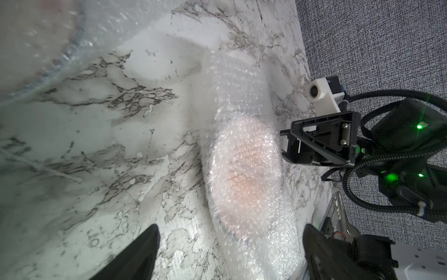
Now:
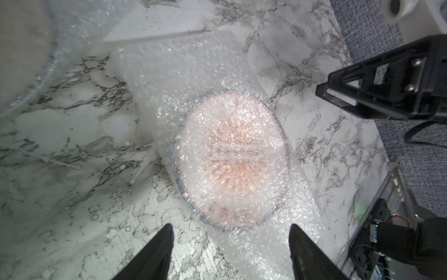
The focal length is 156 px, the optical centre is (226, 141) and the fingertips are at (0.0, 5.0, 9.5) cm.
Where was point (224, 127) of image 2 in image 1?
[243, 148]
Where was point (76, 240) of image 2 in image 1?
[66, 275]
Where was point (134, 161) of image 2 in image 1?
[145, 176]
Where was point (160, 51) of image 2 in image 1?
[181, 61]
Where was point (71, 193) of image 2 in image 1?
[68, 212]
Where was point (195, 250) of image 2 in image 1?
[196, 273]
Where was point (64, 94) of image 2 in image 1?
[73, 87]
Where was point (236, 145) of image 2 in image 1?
[250, 165]
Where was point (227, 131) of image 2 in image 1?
[245, 151]
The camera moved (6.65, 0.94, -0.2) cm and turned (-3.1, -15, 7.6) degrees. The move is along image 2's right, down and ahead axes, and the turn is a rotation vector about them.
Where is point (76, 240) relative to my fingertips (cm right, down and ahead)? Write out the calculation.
Same point in image 1: (66, 275)
Lens distortion: small
Without the rotation = (66, 275) rotated by (3.1, 15, -7.6) degrees = (151, 253)
Disparity in x = 151 - 76 = 75 px
Pixels from centre = 151 - 226 = -75 px
Depth = (focal length * move right - pixels from centre * move ahead) / disparity = (156 * 6.65 - (-75) * (-0.2)) / 75 = (1037.4 - 15) / 75 = 1022.4 / 75 = 13.6 cm
Right of the camera ≈ -13.2 cm
Down from the camera ≈ 8.1 cm
Offset = (right, down, depth) - fingertips = (-13.2, 8.1, 13.6) - (0.0, 5.0, 9.5) = (-13.2, 3.1, 4.1) cm
Between the fingers? no
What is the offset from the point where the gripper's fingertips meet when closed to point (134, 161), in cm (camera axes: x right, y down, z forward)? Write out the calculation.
Same point in image 1: (145, 176)
Lens distortion: small
Without the rotation = (145, 176) rotated by (3.1, 15, -7.6) degrees = (196, 171)
Disparity in x = 196 - 134 = 62 px
Pixels from centre = 196 - 226 = -30 px
Depth = (focal length * move right - pixels from centre * move ahead) / disparity = (156 * 6.65 - (-30) * (-0.2)) / 62 = (1037.4 - 6) / 62 = 1031.4 / 62 = 16.6 cm
Right of the camera = (x - centre x) * depth / focal length = (134 - 226) * 16.6 / 156 = -9.8 cm
Down from the camera = (y - centre y) * depth / focal length = (161 - 141) * 16.6 / 156 = 2.1 cm
Offset = (right, down, depth) - fingertips = (-9.8, 2.1, 16.6) - (0.0, 5.0, 9.5) = (-9.8, -2.9, 7.1) cm
Between the fingers? no
